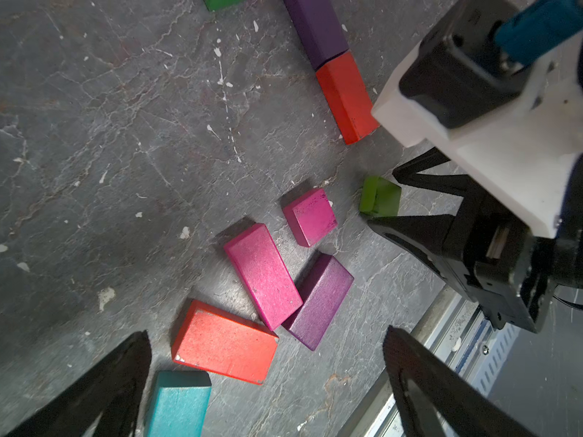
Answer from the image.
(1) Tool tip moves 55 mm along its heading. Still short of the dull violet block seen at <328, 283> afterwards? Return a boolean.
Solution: True
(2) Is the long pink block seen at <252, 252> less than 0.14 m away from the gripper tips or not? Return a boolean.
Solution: True
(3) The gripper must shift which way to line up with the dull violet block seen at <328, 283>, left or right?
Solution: I'd say right.
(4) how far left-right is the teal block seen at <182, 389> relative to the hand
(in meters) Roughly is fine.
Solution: That's 0.05 m to the left.
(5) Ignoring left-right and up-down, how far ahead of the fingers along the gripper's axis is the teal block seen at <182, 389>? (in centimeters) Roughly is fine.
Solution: Roughly 2 cm.
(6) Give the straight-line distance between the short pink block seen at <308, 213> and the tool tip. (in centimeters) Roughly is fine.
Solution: Looks like 10 cm.
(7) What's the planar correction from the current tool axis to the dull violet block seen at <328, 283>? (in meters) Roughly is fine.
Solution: It's 0.04 m to the right and 0.04 m down.
